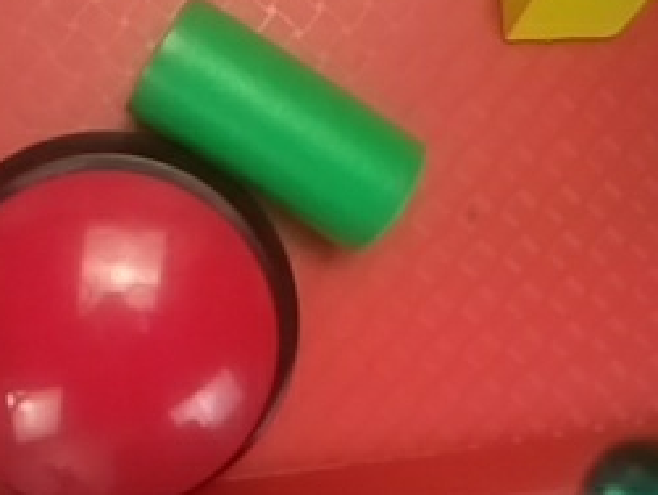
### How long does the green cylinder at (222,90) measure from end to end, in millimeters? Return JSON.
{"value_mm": 59}

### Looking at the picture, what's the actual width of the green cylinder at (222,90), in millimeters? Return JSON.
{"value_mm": 26}

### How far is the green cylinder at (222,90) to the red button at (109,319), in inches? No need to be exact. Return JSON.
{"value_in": 2}

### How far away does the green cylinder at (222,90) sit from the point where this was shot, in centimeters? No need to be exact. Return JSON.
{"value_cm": 17}

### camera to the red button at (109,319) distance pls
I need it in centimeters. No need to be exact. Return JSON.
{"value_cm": 17}

